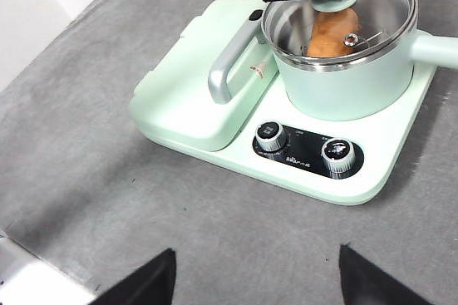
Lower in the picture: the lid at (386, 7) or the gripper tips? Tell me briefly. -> In the picture, the gripper tips appear lower than the lid at (386, 7).
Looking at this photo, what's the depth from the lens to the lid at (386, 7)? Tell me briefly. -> About 416 mm.
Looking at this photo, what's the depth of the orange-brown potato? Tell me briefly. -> About 398 mm.
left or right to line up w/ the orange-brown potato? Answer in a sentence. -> I'm going with right.
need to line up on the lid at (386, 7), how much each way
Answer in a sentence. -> Correction is 144 mm right and 90 mm up.
